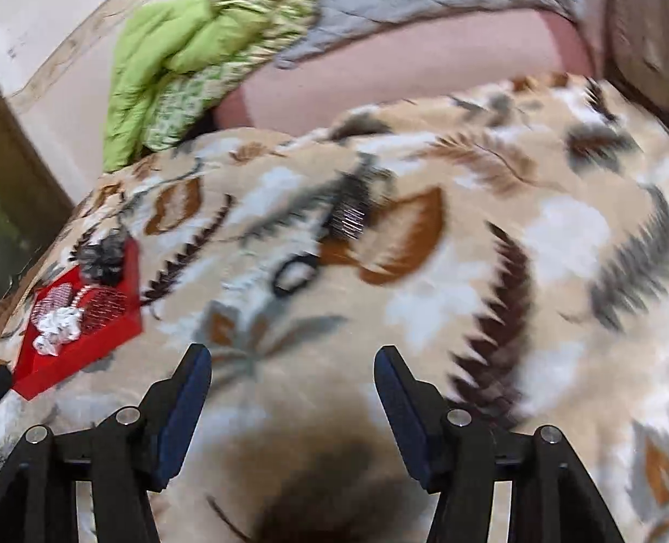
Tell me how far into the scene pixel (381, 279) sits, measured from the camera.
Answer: Roughly 11.8in from the viewpoint.
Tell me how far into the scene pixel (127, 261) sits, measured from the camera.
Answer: Roughly 15.9in from the viewpoint.
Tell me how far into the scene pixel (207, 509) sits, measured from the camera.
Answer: Roughly 6.6in from the viewpoint.
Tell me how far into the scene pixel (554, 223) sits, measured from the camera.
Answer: Roughly 10.7in from the viewpoint.
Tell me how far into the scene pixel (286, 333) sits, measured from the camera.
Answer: Roughly 10.9in from the viewpoint.
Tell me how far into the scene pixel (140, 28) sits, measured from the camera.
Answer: Roughly 22.1in from the viewpoint.
